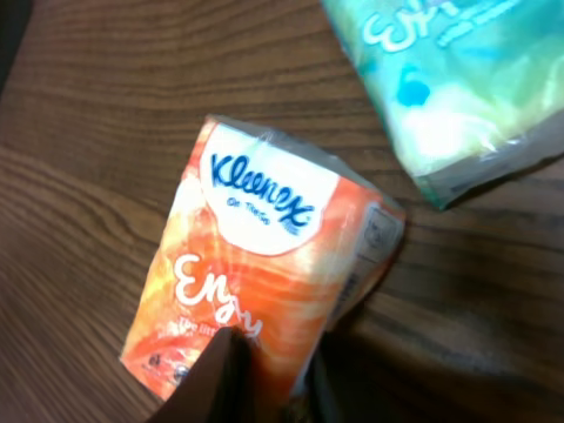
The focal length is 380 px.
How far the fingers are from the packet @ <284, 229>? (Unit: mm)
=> 33
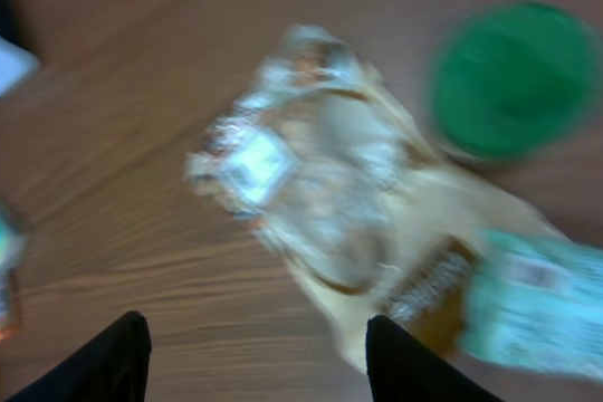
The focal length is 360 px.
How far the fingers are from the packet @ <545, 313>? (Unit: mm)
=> 190
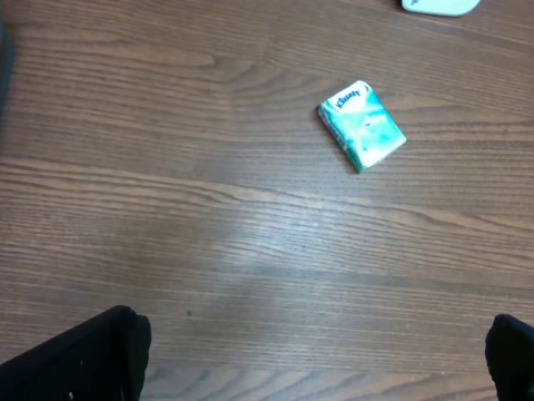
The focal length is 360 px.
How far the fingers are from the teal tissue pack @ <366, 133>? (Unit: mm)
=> 265
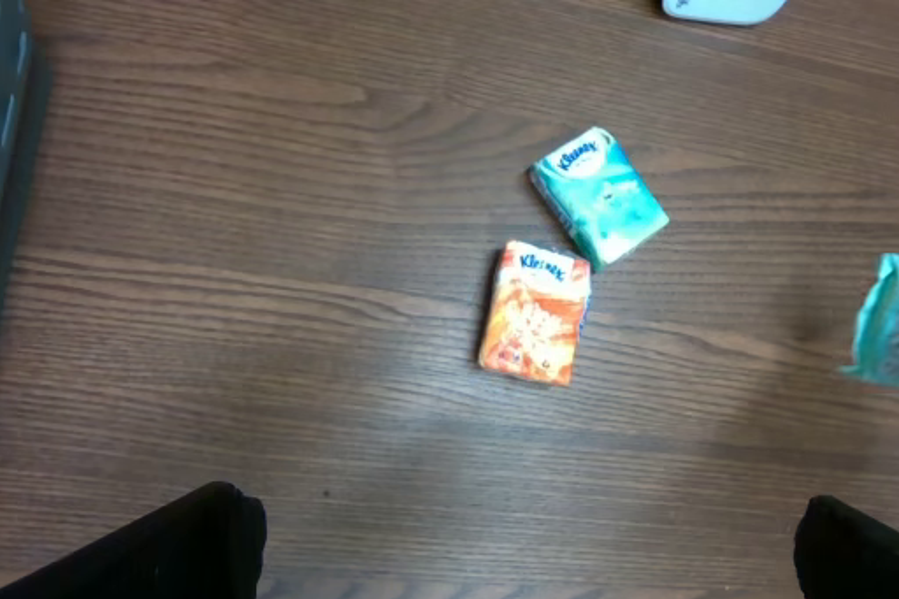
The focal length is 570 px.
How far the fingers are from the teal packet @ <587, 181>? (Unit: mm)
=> 270
